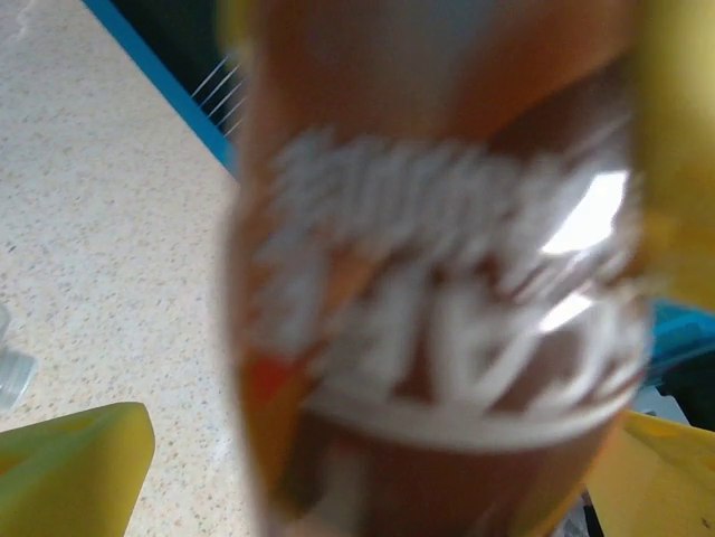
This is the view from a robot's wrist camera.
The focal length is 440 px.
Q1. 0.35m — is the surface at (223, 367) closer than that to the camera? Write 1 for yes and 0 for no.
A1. 0

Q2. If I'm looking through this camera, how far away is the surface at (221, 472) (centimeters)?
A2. 38.8

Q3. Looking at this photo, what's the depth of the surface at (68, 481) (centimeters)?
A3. 6.9

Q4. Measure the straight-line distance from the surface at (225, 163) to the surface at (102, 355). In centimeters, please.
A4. 34.8

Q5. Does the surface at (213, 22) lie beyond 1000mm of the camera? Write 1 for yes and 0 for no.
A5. 0

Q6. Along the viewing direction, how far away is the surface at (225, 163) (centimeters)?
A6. 62.5

